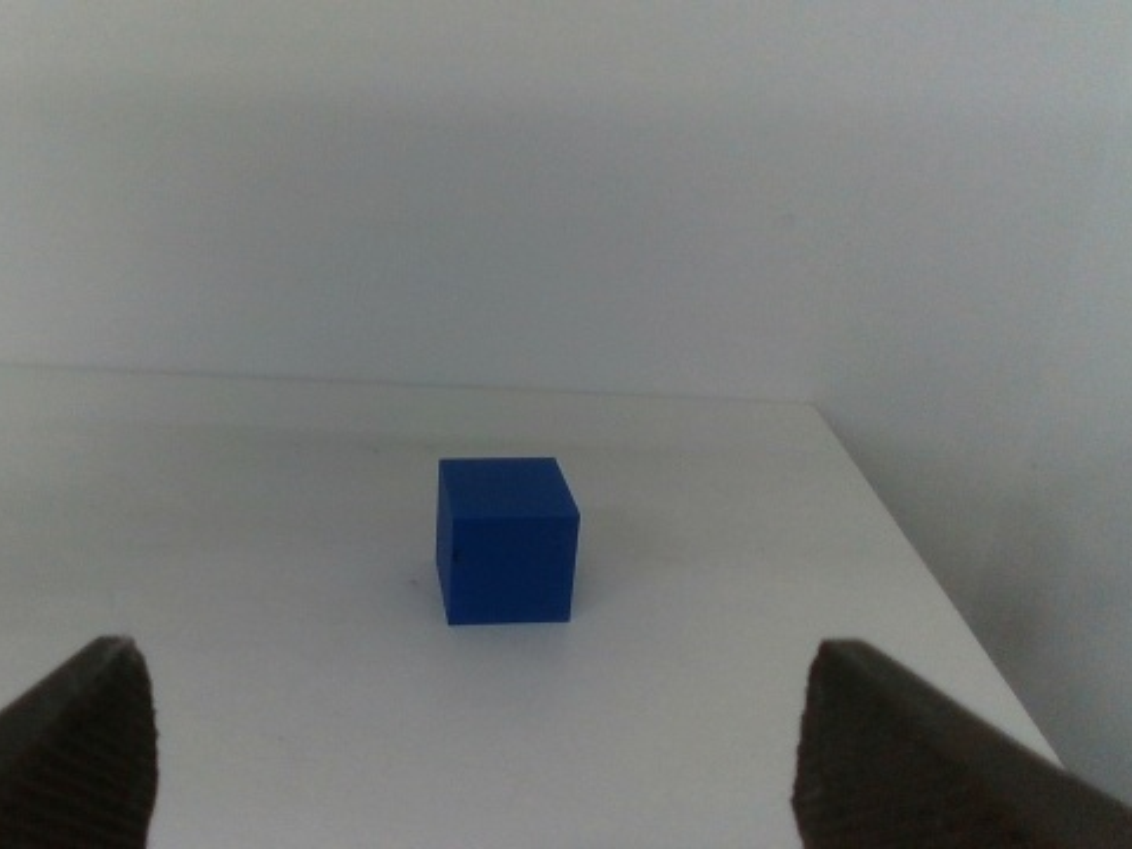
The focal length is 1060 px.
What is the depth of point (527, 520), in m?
0.41
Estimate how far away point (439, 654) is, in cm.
41.6
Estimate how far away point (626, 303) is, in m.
0.64
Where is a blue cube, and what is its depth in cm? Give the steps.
Location: (508, 510)
Edge pixels: (508, 458), (508, 621)
Size in the image = 621 − 458 = 163 px
True size ≈ 6.8 cm
Distance = focal length × true size ÷ size in the image = 1060 × 6.8 ÷ 163 = 44.2 cm
